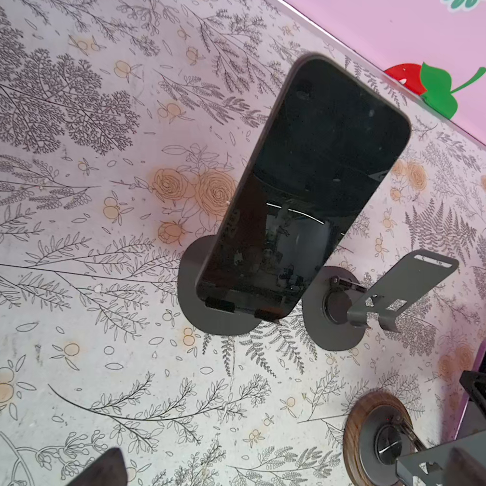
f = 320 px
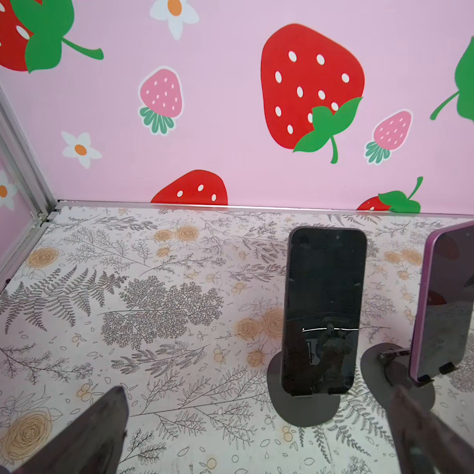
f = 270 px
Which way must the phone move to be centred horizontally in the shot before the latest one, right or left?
Left
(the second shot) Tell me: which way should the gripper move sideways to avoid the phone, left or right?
Left
